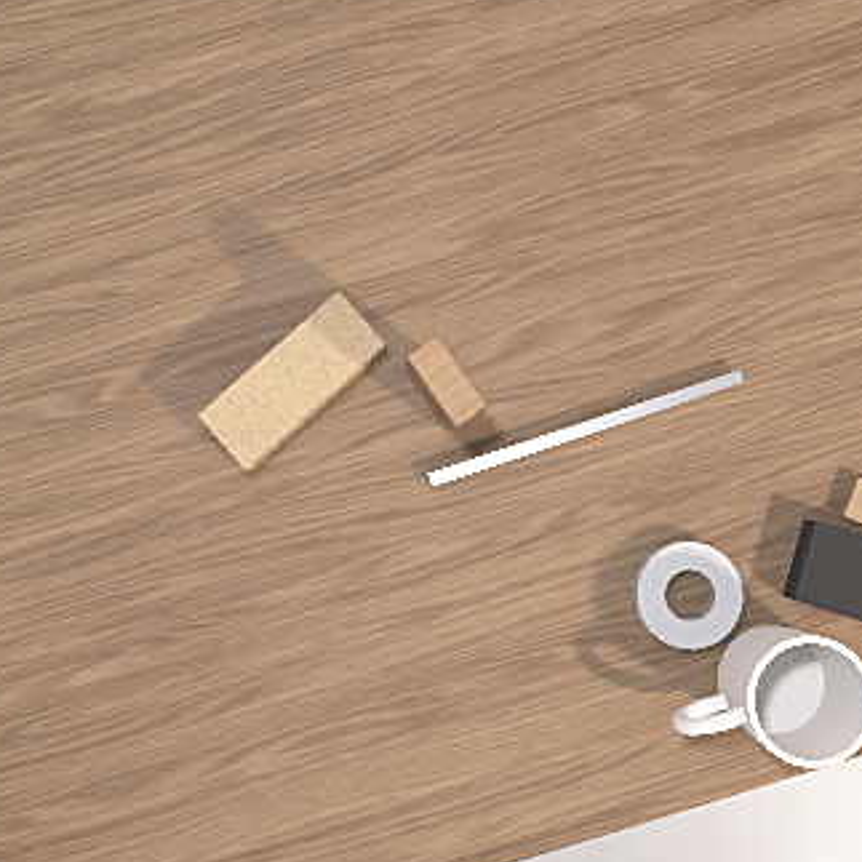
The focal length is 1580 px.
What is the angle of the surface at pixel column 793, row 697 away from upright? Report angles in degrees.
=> 90
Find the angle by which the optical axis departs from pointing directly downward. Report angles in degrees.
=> 2
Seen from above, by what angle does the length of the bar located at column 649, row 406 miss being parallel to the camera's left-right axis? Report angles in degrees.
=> 18
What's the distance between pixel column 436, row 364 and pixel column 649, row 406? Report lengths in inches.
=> 7
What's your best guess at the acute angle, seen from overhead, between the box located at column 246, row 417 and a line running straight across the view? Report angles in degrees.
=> 42
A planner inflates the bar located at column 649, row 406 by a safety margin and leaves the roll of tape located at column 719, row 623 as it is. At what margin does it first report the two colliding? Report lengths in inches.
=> 3
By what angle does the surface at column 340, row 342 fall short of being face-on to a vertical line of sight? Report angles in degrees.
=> 0
